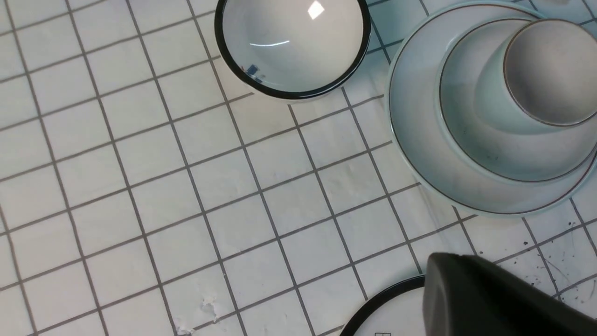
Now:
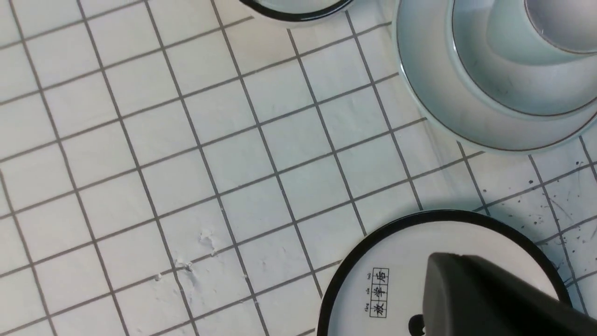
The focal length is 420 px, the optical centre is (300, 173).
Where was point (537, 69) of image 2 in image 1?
[523, 136]
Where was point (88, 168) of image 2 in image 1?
[96, 236]
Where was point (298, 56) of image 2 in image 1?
[298, 126]
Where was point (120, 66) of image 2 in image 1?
[130, 139]
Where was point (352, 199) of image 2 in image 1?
[352, 263]
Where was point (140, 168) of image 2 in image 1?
[145, 235]
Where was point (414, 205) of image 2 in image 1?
[414, 268]
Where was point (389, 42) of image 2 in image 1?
[382, 112]
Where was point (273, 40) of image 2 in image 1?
[274, 114]
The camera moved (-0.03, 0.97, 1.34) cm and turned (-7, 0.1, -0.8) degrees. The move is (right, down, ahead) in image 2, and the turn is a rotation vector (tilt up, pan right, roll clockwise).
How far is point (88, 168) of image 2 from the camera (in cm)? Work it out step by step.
Match in image 1: (96, 236)
Lens distortion: small
With the camera's turn undone = (96, 236) rotated by (7, -0.1, 0.8) degrees = (97, 181)
Shift in y = 181 − 168 = 13 px
Pixels from centre = 181 − 173 = 8 px
Depth = (focal length × move down − pixels from centre × move ahead) ÷ shift = (420 × 0.97 − 8 × 1.34) ÷ 13 = (407.4 − 10.72) ÷ 13 = 396.68 ÷ 13 = 30.5 cm
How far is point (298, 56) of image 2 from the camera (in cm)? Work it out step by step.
Match in image 1: (298, 126)
Lens distortion: small
With the camera's turn undone = (298, 126) rotated by (7, -0.1, 0.8) degrees = (298, 73)
Shift in y = 73 − 56 = 17 px
Pixels from centre = 73 − 173 = -100 px
Depth = (focal length × move down − pixels from centre × move ahead) ÷ shift = (420 × 0.97 − (-100) × 1.34) ÷ 17 = (407.4 − (-134)) ÷ 17 = 541.4 ÷ 17 = 31.8 cm
